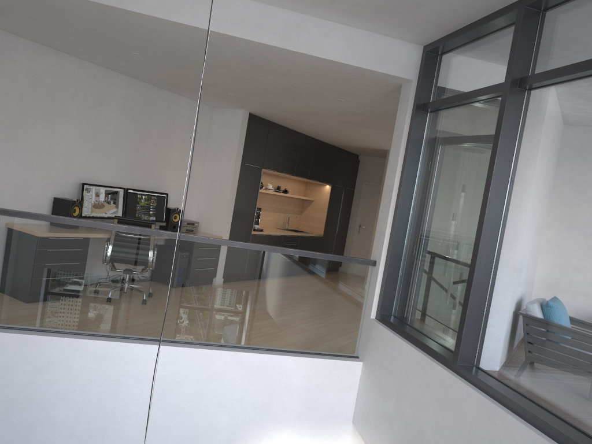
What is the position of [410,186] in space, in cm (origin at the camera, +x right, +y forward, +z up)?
(99, 443, 31)

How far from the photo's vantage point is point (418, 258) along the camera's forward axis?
4.21m

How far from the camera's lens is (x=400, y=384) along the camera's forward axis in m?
3.84

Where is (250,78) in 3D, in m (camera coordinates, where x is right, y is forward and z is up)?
(-0.49, 5.47, 1.53)

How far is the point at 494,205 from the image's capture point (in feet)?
10.6

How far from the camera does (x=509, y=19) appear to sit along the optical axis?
11.2 feet

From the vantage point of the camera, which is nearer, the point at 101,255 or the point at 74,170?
the point at 101,255

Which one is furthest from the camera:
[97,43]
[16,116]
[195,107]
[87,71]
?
[195,107]

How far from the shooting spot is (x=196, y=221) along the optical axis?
810 cm

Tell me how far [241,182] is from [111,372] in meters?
4.42

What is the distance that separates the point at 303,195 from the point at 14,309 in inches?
296

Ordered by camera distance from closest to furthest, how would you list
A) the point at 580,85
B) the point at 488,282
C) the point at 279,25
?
1. the point at 580,85
2. the point at 488,282
3. the point at 279,25

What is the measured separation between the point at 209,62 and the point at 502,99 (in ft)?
9.50

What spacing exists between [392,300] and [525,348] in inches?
64.9

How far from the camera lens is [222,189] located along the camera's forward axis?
786 centimetres

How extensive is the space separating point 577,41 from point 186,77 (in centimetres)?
426

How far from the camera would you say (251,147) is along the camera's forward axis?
26.5ft

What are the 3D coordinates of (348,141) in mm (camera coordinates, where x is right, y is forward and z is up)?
(973, 9538, 1490)

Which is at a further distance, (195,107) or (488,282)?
(195,107)

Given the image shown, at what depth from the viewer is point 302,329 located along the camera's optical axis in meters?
4.47

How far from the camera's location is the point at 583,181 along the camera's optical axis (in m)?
2.68

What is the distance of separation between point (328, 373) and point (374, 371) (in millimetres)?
418

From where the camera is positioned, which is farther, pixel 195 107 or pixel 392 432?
pixel 195 107
